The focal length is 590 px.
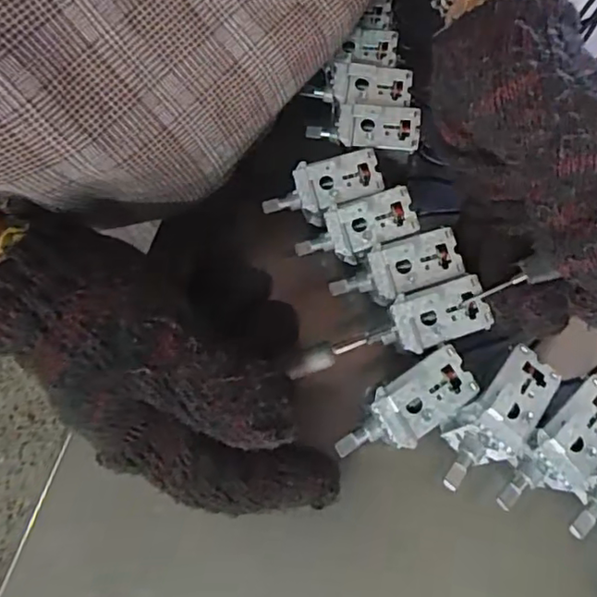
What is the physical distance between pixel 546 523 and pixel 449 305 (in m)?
0.367

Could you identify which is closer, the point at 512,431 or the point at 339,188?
the point at 512,431

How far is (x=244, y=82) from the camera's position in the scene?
0.233 meters

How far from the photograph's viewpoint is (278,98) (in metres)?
0.250

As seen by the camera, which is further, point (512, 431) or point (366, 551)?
point (366, 551)

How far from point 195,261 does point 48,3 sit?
0.120 m

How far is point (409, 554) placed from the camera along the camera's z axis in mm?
540

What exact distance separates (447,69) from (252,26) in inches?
3.37

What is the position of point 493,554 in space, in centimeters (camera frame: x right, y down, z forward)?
(16.6, 20.5, 52.9)

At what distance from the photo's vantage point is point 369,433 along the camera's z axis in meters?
0.242

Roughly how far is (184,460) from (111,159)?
0.112 m

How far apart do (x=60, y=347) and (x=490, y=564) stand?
439mm

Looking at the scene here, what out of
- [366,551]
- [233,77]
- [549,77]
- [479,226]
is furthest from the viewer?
[366,551]

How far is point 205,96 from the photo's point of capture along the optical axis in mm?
228

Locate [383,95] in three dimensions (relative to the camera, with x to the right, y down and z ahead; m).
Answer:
(0.042, -0.100, 0.272)

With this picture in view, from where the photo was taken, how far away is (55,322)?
219 mm

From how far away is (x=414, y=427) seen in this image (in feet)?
0.744

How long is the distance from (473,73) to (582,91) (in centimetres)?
4.4

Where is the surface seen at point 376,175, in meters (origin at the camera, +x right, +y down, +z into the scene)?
(0.036, -0.057, 0.258)

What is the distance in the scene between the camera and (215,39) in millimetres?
222

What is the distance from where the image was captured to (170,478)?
0.769ft

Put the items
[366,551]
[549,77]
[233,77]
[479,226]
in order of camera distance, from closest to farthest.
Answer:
[549,77]
[233,77]
[479,226]
[366,551]

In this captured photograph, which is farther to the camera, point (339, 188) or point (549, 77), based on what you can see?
point (339, 188)
